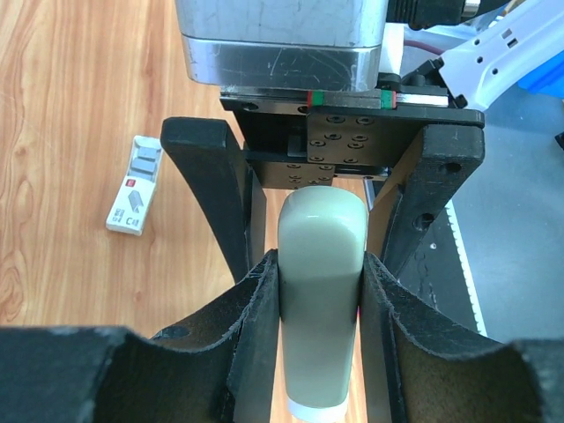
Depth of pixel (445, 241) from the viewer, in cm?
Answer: 47.8 cm
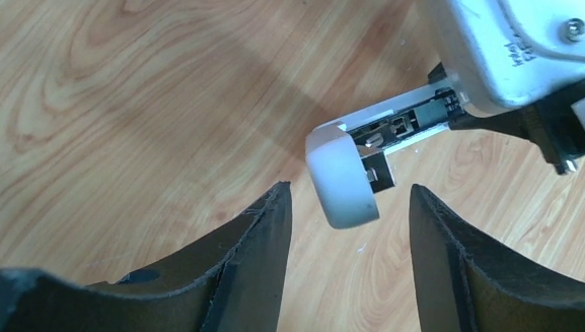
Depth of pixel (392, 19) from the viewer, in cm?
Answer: 25.4 cm
